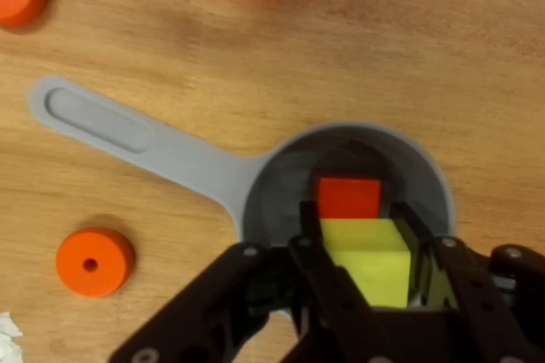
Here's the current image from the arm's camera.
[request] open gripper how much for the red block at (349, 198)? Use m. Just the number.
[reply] 0.019
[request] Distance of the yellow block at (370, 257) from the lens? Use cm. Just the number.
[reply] 14.0
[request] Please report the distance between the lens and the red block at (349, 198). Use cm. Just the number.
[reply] 16.9
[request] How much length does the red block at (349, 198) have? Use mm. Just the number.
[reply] 29
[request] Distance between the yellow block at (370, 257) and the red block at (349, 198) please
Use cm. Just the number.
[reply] 3.6
